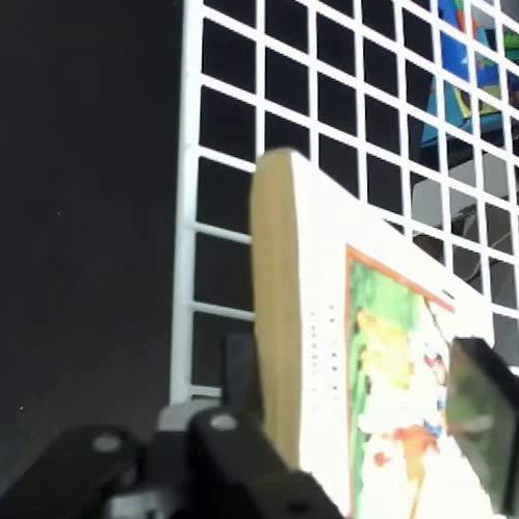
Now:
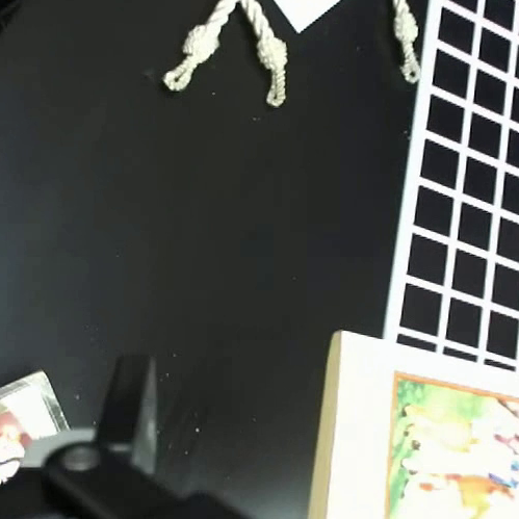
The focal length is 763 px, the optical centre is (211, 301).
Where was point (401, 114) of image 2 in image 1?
[174, 6]
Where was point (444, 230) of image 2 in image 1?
[246, 154]
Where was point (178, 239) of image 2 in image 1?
out of view
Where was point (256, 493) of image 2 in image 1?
hidden
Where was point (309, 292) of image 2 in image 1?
[79, 232]
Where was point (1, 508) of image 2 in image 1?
on the gripper
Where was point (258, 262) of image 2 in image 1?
[3, 194]
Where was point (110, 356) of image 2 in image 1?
out of view
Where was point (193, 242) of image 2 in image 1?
out of view
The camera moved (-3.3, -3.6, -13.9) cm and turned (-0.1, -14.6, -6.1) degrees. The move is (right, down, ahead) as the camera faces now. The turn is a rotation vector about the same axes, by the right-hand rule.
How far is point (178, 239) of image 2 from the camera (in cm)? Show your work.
Same point in image 1: out of view, so can't triangulate
Estimated depth ~ 54.1 cm
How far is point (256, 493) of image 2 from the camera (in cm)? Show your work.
Same point in image 1: hidden, so can't triangulate
Estimated depth ~ 54.7 cm
